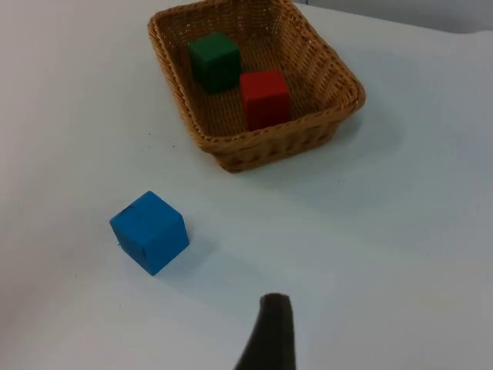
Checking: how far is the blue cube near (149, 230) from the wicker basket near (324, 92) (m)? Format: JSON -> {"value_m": 0.275}
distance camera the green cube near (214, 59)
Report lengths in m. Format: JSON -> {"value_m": 0.571}
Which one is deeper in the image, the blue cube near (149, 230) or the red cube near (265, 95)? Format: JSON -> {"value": "red cube"}
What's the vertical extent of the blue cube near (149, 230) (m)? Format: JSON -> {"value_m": 0.050}
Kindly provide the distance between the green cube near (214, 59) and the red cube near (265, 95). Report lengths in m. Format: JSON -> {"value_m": 0.099}
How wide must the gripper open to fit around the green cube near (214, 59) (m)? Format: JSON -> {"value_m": 0.065}
